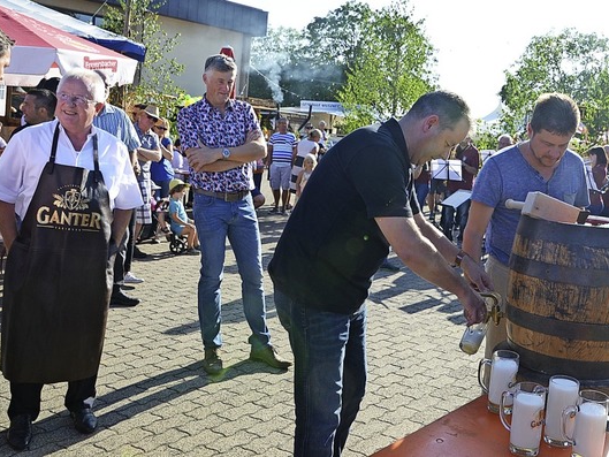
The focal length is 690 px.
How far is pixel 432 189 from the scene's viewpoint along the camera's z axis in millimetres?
14874

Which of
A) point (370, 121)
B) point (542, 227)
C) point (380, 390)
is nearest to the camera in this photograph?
point (542, 227)

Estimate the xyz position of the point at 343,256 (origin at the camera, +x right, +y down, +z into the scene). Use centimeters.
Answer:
(15, 11, 263)

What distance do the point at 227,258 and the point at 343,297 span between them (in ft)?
22.0

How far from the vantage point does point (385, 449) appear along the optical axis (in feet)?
6.69

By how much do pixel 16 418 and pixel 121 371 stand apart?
1.19m

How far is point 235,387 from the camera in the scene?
4530mm

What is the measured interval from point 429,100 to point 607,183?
9.71 metres

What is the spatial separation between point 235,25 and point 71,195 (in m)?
28.3

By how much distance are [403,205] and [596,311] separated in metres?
0.73

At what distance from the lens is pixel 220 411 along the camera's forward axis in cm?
416

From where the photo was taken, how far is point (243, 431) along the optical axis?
3903 mm

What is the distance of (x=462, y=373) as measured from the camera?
200 inches

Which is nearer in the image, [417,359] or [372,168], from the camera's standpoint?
[372,168]

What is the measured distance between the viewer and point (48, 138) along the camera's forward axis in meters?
3.37

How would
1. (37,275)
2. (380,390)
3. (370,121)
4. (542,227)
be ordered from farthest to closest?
(370,121)
(380,390)
(37,275)
(542,227)

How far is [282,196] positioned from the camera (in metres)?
14.1

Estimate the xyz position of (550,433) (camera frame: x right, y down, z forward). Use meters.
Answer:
(0.77, 0.64, 2.11)

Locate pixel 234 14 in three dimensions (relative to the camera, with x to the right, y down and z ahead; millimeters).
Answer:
(-3052, -9322, 30014)

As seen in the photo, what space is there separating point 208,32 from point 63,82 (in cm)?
2779

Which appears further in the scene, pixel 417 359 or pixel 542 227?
pixel 417 359

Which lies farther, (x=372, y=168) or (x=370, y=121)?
(x=370, y=121)

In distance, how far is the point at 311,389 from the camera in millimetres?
2692
